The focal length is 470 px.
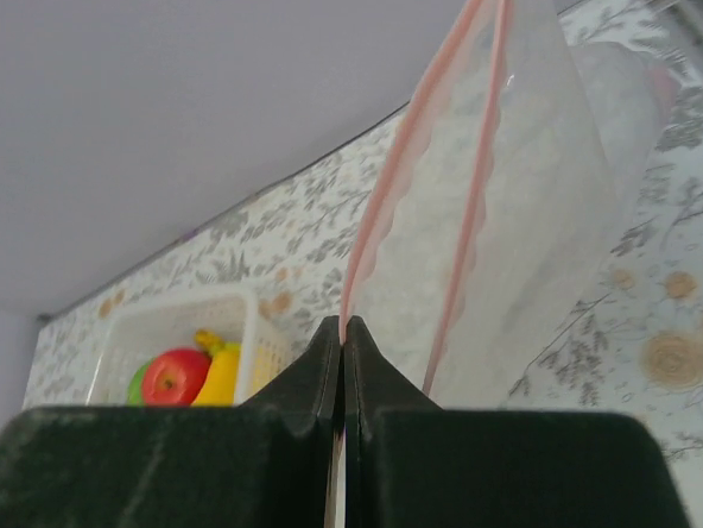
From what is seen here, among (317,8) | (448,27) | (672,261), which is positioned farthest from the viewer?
(448,27)

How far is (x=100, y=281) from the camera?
0.864m

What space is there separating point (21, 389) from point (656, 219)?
3.516 ft

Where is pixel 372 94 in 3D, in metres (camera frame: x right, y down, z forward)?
(0.026, -0.210, 0.578)

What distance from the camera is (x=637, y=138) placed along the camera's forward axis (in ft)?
1.143

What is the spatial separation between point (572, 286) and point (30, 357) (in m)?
1.018

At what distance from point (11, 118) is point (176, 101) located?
19.4cm

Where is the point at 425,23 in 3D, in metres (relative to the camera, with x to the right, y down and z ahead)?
(0.081, -0.261, 0.505)

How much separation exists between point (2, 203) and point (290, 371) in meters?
0.756

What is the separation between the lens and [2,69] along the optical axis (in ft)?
1.601

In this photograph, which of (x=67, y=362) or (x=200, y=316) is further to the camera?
(x=67, y=362)

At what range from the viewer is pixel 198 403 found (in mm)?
452

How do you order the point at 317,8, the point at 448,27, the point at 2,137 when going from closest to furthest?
1. the point at 317,8
2. the point at 448,27
3. the point at 2,137

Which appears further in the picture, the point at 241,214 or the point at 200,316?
the point at 241,214

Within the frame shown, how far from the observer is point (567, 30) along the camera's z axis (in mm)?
479

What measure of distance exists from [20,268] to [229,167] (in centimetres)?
45.6

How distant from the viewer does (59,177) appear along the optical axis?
0.632 meters

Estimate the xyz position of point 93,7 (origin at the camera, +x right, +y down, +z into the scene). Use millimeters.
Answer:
(-251, -248, 446)

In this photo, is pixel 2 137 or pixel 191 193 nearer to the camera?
pixel 2 137

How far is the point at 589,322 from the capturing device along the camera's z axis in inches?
14.38

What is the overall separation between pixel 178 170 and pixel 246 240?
136 millimetres

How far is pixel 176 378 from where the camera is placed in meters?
0.476

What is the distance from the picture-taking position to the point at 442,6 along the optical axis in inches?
19.32
